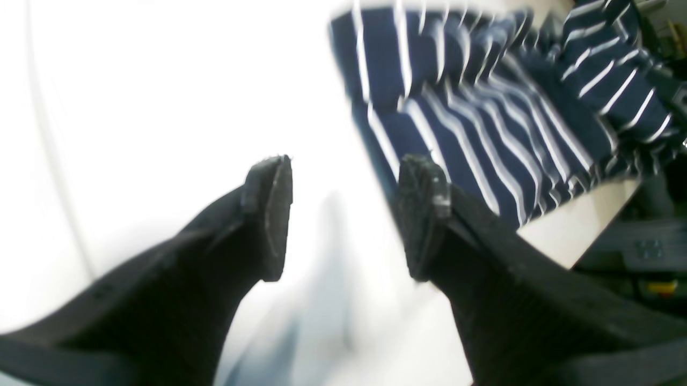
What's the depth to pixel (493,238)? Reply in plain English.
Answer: Its depth is about 6.8 cm.
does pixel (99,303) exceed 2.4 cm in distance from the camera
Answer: Yep
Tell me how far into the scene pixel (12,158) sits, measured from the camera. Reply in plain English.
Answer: About 10.4 cm.
